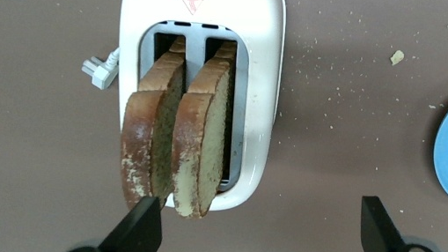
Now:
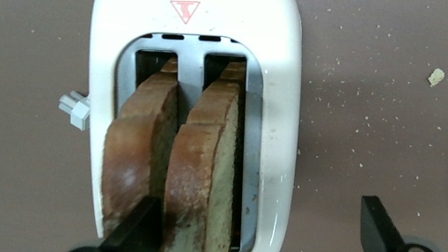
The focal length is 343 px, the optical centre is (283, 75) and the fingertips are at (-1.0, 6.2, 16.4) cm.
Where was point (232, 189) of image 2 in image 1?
[222, 140]
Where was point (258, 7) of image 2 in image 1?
[246, 4]
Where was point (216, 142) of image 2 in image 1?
[208, 106]
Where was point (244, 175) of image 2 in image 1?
[233, 128]
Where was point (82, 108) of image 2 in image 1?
[102, 72]
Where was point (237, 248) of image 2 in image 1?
[226, 180]
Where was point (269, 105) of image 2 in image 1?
[252, 77]
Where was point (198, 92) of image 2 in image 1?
[200, 66]
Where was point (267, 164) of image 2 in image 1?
[249, 120]
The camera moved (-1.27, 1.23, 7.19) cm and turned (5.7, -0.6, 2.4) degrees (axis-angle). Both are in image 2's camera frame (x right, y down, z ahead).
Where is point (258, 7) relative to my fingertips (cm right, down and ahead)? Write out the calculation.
In image 1: (246, 4)
Lens distortion: small
Without the rotation = (246, 4) rotated by (-5.7, 0.6, -2.4) degrees = (248, 41)
Disparity in y = 41 - 7 = 34 px
Pixels from centre = 41 - 75 = -34 px
Depth = (focal length · move down - pixels from centre · move ahead) / disparity = (343 · 1.23 - (-34) · 7.19) / 34 = (421.89 - (-244.46)) / 34 = 666.35 / 34 = 19.6 cm
Right of the camera = (x - centre x) · depth / focal length = (258 - 283) · 19.6 / 343 = -1.4 cm
Down from the camera = (y - centre y) · depth / focal length = (7 - 75) · 19.6 / 343 = -3.9 cm
From the fingertips = (right, down, depth) - fingertips = (-1.4, -3.9, 19.6) - (-1.0, 6.2, 16.4) = (-0.4, -10.1, 3.2) cm
Would the fingertips close on that exact spot? no
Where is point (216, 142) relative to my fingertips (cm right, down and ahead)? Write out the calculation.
In image 1: (208, 106)
Lens distortion: small
Without the rotation = (208, 106) rotated by (-5.7, 0.6, -2.4) degrees = (213, 144)
Disparity in x = 213 - 216 = -3 px, too small to triangulate
Depth by eye ≈ 15.3 cm
Right of the camera = (x - centre x) · depth / focal length = (216 - 283) · 15.3 / 343 = -3.0 cm
Down from the camera = (y - centre y) · depth / focal length = (142 - 75) · 15.3 / 343 = 3.0 cm
From the fingertips = (right, down, depth) - fingertips = (-3.0, 3.0, 15.3) - (-1.0, 6.2, 16.4) = (-2.0, -3.2, -1.1) cm
Would the fingertips close on that exact spot? no
